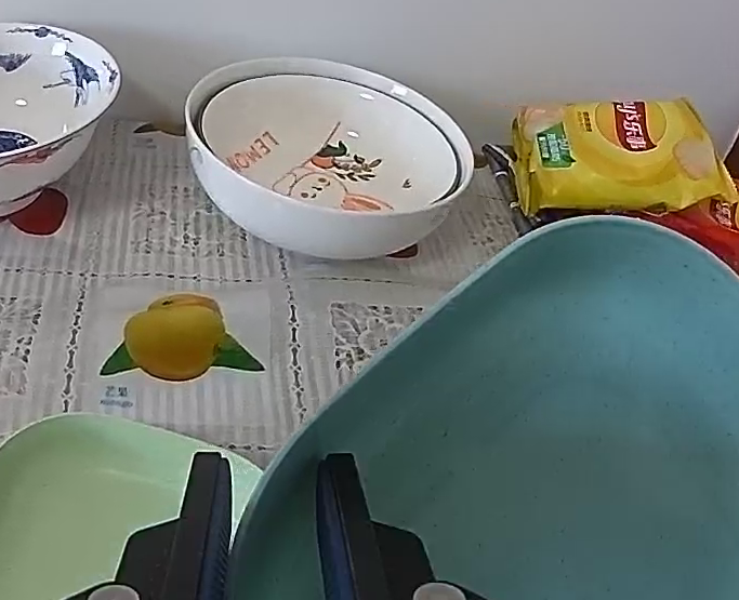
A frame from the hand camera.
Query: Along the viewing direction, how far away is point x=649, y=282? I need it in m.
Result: 0.147 meters
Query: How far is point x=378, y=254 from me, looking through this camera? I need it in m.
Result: 0.423 meters
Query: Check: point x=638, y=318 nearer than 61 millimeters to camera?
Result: No
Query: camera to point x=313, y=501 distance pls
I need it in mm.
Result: 120 millimeters
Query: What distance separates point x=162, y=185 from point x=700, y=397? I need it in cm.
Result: 39.7 centimeters
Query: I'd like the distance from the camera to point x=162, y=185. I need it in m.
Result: 0.456 meters
